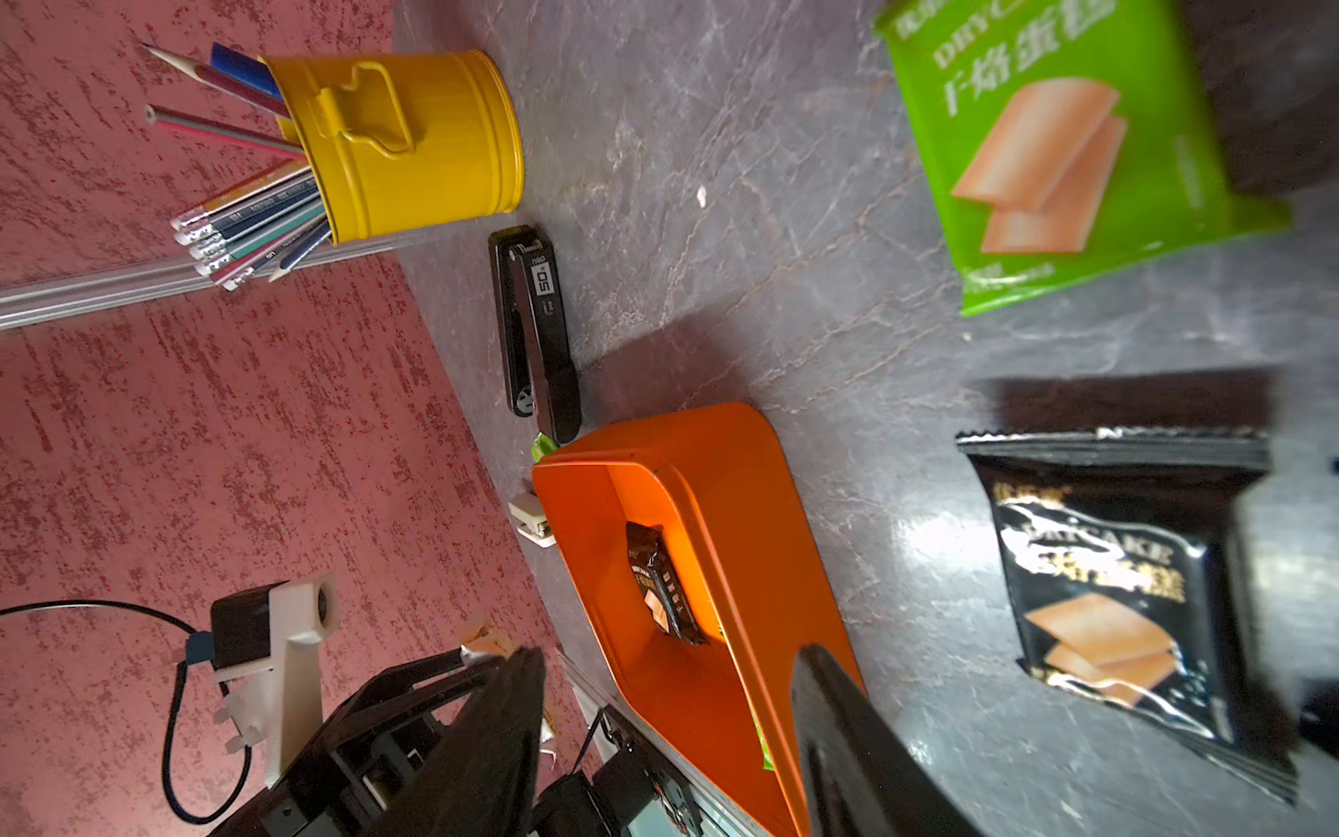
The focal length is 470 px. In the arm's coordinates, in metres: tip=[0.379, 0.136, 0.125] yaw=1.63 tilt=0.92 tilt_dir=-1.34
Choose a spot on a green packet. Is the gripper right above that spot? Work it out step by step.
Green packet: at (1057, 109)
Spot straight below the gripper: (942, 448)
Offset right in the image ≈ 0.002 m
Offset up in the image ≈ 0.089 m
Image right, in the arm's axes = (cos(yaw), sin(yaw)) = (cos(1.63), sin(1.63)) = (-0.059, 0.998)
Image up, in the arm's axes = (-sin(yaw), cos(yaw)) = (-0.998, -0.059)
Move = offset right × image right + offset up × image up = 0.002 × (-0.059, 0.998) + 0.089 × (-0.998, -0.059) = (-0.089, -0.003) m
Goal = tip + move = (0.379, 0.136) + (-0.089, -0.003) = (0.290, 0.133) m
Distance to move = √((-0.089)² + (-0.003)²) = 0.089 m
Lined up (within 0.02 m)? 0.089 ≥ 0.02, so no
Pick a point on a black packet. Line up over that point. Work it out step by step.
Black packet: at (648, 559)
Spot straight below the gripper: (942, 448)
Offset right in the image ≈ -0.140 m
Offset up in the image ≈ -0.174 m
Image right, in the arm's axes = (cos(yaw), sin(yaw)) = (cos(1.63), sin(1.63)) = (-0.059, 0.998)
Image up, in the arm's axes = (-sin(yaw), cos(yaw)) = (-0.998, -0.059)
Move = offset right × image right + offset up × image up = -0.140 × (-0.059, 0.998) + (-0.174) × (-0.998, -0.059) = (0.182, -0.129) m
Goal = tip + move = (0.379, 0.136) + (0.182, -0.129) = (0.561, 0.007) m
Distance to move = √(0.182² + (-0.129)²) = 0.223 m
Lined up before the move (within 0.02 m)? 0.223 ≥ 0.02, so no
